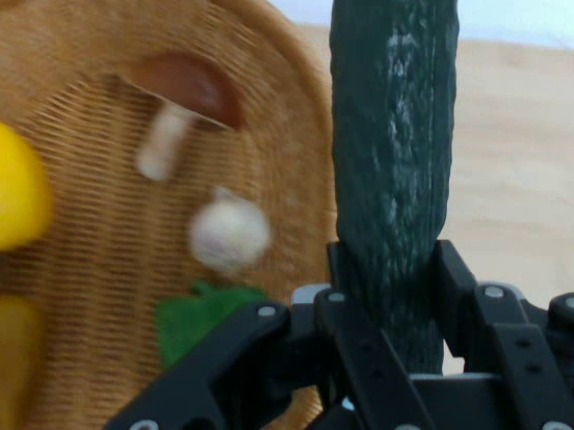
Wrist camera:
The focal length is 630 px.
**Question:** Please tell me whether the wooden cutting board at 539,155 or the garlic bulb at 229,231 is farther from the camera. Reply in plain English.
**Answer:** Looking at the wooden cutting board at 539,155 and the garlic bulb at 229,231, the one further back is the wooden cutting board.

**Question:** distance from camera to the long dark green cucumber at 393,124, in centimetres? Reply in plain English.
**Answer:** Seen from the camera, the long dark green cucumber at 393,124 lies at a depth of 16.9 cm.

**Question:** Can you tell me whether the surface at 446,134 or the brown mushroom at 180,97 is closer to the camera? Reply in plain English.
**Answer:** When the surface at 446,134 and the brown mushroom at 180,97 are compared by distance to the camera, the closer is the surface at 446,134.

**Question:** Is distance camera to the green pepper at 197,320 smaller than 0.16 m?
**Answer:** No

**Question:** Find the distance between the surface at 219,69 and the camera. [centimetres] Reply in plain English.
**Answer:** In this image, the depth of the surface at 219,69 is roughly 38.6 cm.

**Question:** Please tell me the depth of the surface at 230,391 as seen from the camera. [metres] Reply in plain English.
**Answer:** The camera sees the surface at 230,391 at a depth of 0.123 m.

